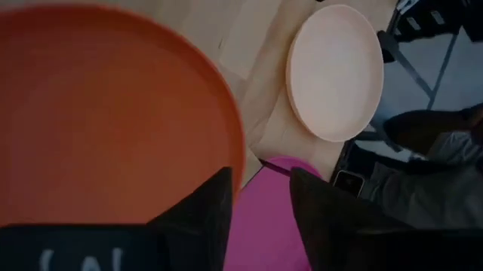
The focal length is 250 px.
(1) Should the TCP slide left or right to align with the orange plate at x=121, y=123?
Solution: left
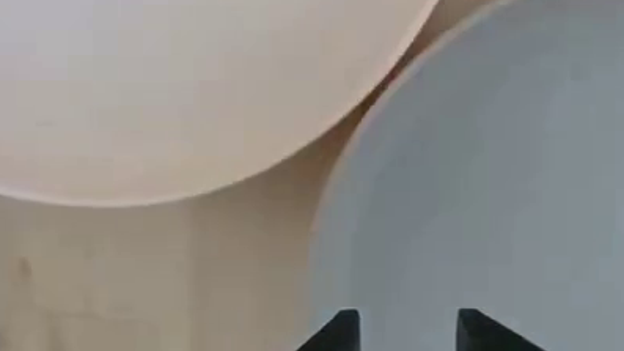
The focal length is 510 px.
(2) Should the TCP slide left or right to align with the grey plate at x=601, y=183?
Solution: right
